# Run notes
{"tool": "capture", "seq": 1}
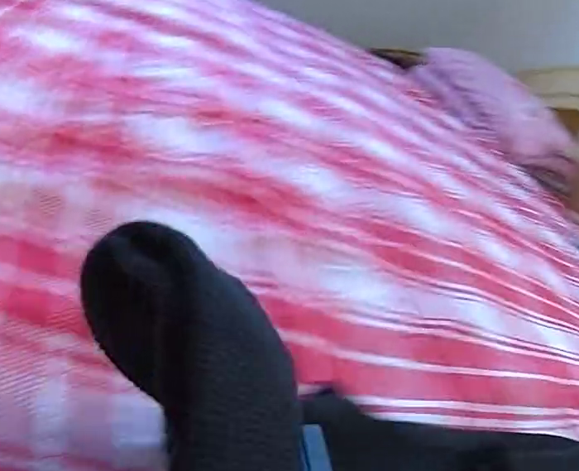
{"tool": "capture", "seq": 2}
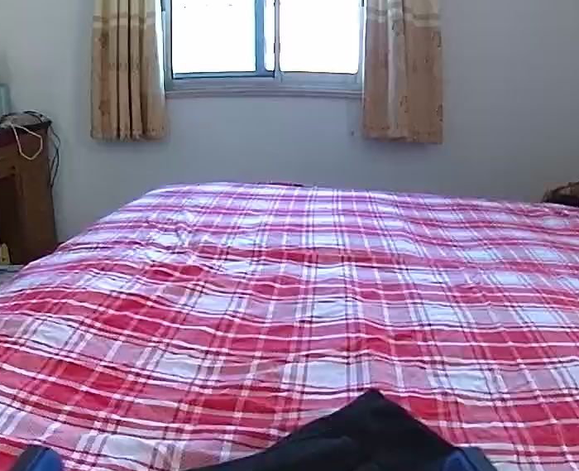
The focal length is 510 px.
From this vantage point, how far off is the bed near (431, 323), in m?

0.67 metres

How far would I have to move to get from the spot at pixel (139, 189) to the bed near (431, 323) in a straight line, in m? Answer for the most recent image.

2.07 metres

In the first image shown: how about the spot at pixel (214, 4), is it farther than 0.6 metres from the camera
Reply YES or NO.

YES

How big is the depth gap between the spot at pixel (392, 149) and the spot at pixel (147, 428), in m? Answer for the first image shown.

0.58 metres

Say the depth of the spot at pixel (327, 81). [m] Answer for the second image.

2.33 metres

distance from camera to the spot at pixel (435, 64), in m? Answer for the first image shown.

1.62 metres

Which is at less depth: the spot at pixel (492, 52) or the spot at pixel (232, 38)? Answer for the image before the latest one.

the spot at pixel (232, 38)

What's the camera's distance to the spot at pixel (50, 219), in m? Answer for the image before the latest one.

0.30 metres

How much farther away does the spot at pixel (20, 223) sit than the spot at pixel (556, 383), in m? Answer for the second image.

1.63 metres

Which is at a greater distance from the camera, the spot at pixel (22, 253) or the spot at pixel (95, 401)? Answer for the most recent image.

the spot at pixel (22, 253)

